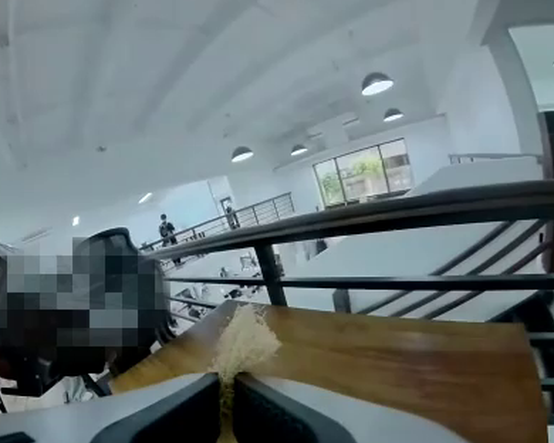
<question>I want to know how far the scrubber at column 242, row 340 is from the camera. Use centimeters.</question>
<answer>9.9 centimeters</answer>
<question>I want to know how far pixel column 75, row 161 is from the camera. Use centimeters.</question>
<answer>304.0 centimeters</answer>
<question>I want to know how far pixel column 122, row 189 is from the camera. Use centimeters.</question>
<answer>390.7 centimeters</answer>
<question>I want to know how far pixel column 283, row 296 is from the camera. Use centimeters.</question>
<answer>85.1 centimeters</answer>
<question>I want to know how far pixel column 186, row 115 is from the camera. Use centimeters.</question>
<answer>444.2 centimeters</answer>
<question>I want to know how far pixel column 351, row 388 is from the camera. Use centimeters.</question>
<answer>34.4 centimeters</answer>
